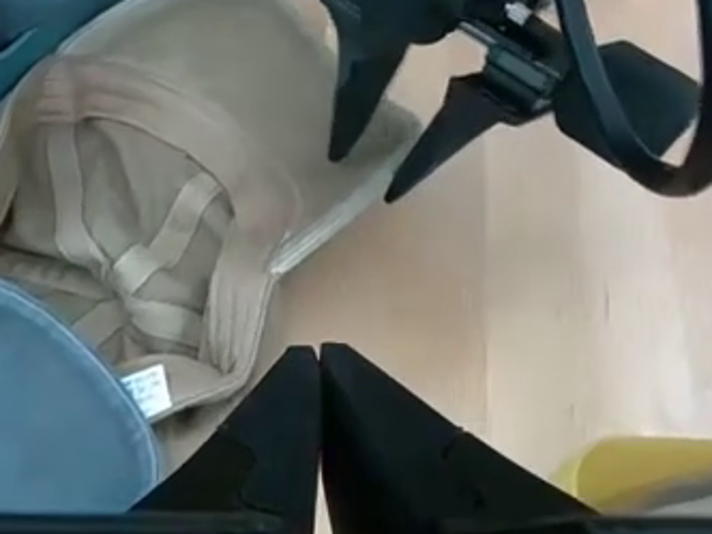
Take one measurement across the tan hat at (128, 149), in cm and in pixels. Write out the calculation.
True size: about 13.6 cm
Opposite edges: (27, 77), (291, 265)
Size in pixels = sqrt((291 - 27)^2 + (265 - 77)^2) = 324 px
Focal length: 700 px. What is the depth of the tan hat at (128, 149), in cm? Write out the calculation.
Distance = focal length * true size / size in pixels = 700 * 13.6 / 324 = 29.4 cm
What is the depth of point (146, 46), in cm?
31.2
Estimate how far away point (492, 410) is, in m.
0.296
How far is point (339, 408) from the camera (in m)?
0.086
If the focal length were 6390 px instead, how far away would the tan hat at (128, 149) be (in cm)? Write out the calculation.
Distance = focal length * true size / size in pixels = 6390 * 13.6 / 324 = 268.2 cm
